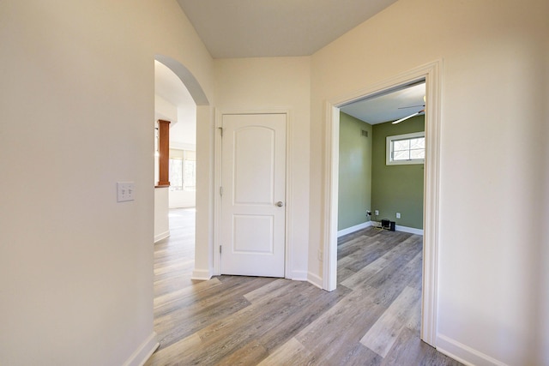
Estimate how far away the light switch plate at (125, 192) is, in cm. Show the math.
Endpoints: (125, 182), (125, 201)
Actual span ≈ 11.5 cm
Span in the image = 201 − 182 = 19 px
Focal length ≈ 200 px
Distance from the camera = focal length × actual span / span in the image = 200 × 11.5 / 19 = 121.1 cm
